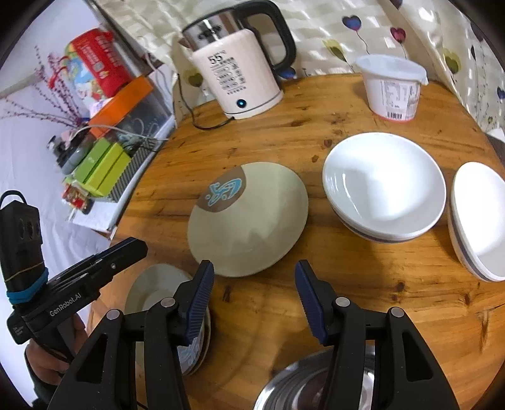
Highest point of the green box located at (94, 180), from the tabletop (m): 0.099
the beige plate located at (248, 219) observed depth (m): 0.225
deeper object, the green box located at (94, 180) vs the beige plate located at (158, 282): green box
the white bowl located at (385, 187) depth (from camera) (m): 0.153
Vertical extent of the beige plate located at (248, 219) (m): 0.019
